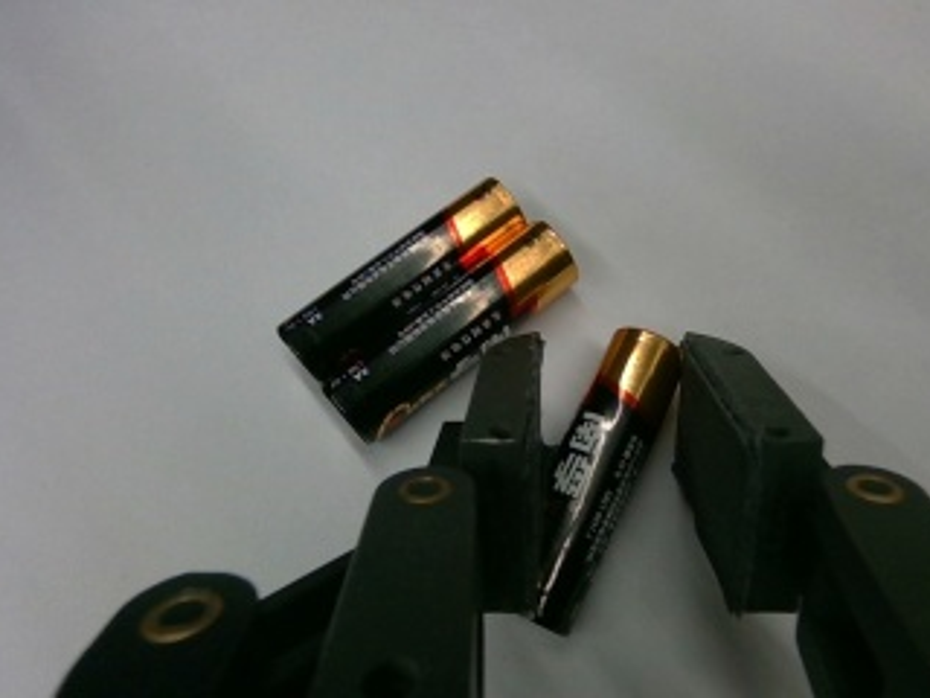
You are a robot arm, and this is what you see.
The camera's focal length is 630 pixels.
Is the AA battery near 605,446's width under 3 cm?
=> Yes.
